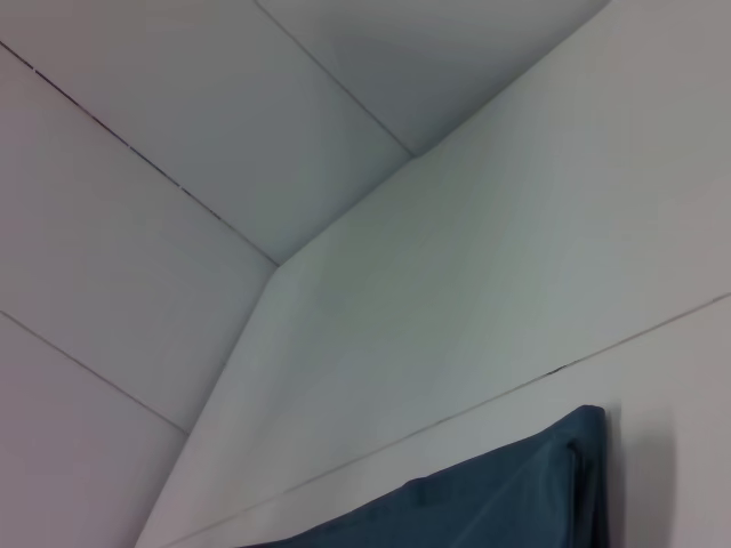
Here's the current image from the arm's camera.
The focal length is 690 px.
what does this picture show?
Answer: it shows a piece of dark blue-teal fabric at the bottom edge, against plain whitish surfaces crossed by thin dark lines.
Which is closer to the camera if you compare the surface at (379, 246) and the surface at (443, 385)? Use a full sentence.
Answer: Of the surface at (379, 246) and the surface at (443, 385), the shallower in depth is the surface at (443, 385).
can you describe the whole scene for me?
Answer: most of the view is pale, whitish panels or tiles split up by thin dark seams, seen at a tilt. some dark blue-teal cloth with a fold in it pokes in at the bottom, toward the right, and casts a soft shadow beside it.
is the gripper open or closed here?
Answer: can't tell, since no gripper fingers are visible in the photo.
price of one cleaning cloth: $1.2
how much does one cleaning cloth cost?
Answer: one cleaning cloth costs $1.2.
